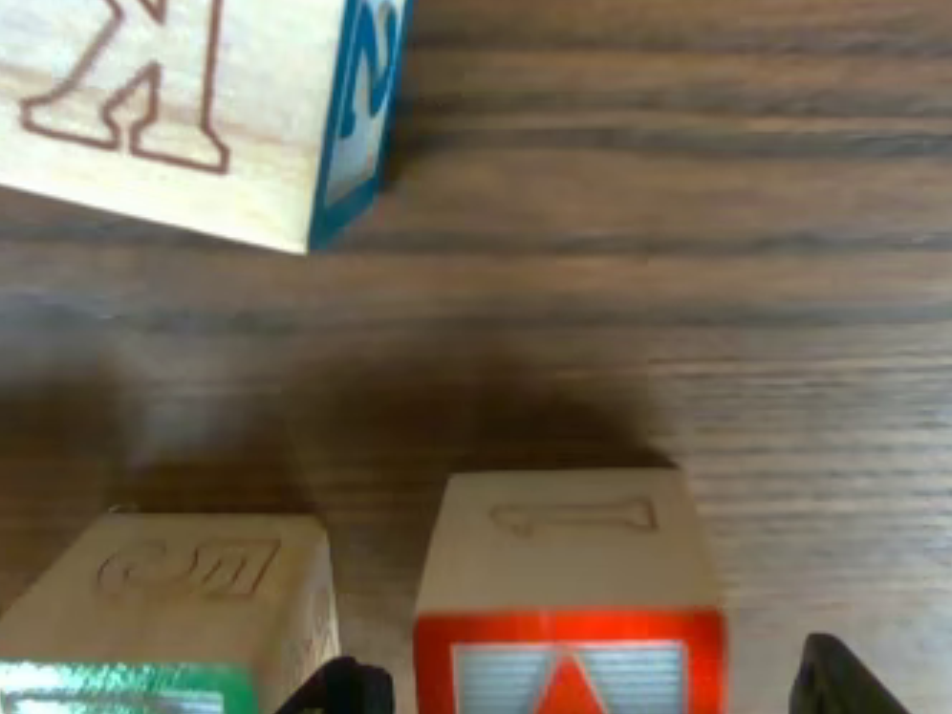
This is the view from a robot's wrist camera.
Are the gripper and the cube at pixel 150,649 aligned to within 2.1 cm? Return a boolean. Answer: False
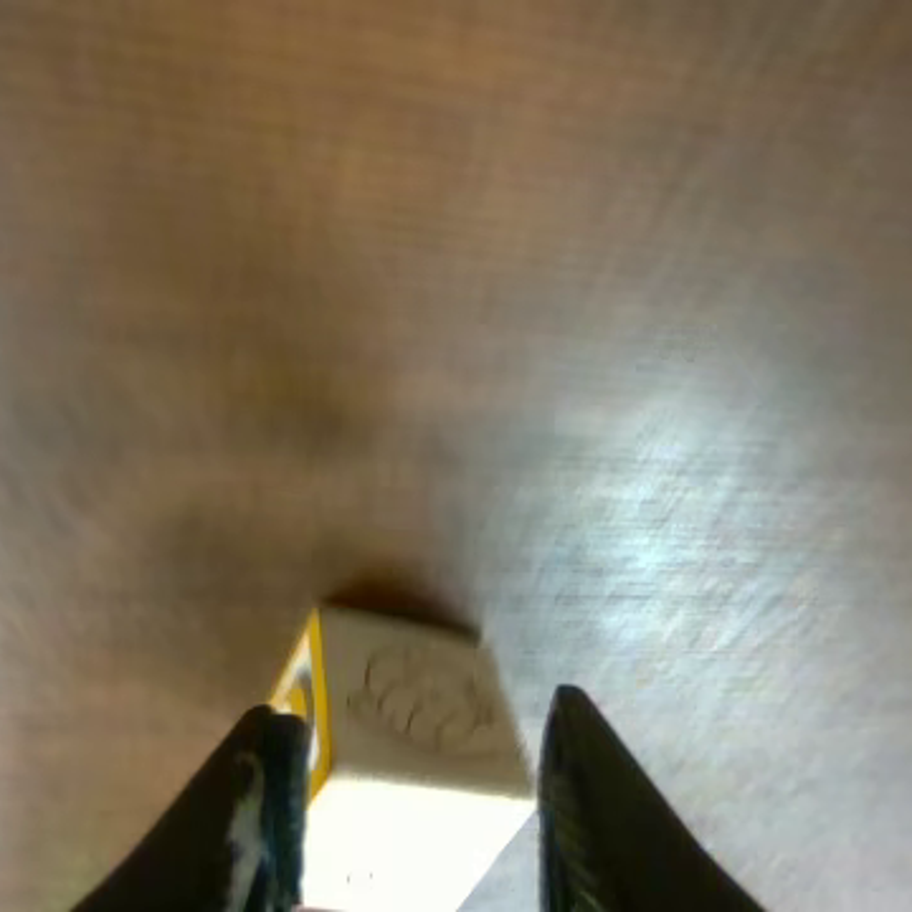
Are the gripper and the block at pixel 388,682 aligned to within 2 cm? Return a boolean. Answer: True
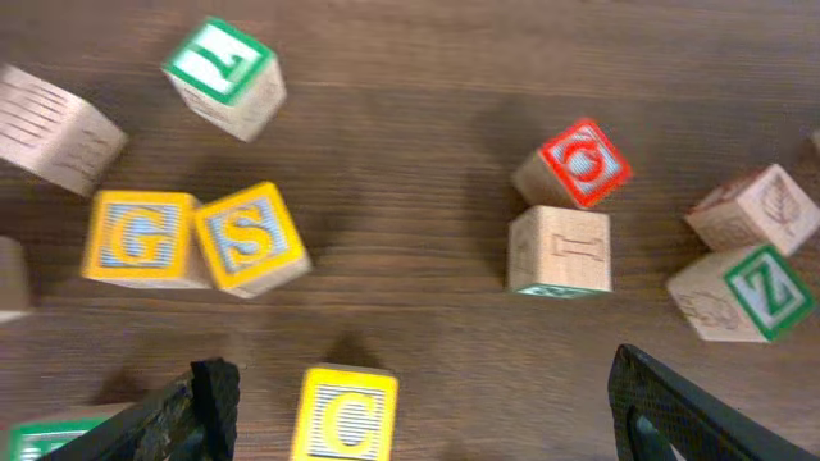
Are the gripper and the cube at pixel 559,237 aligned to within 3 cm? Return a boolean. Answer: False
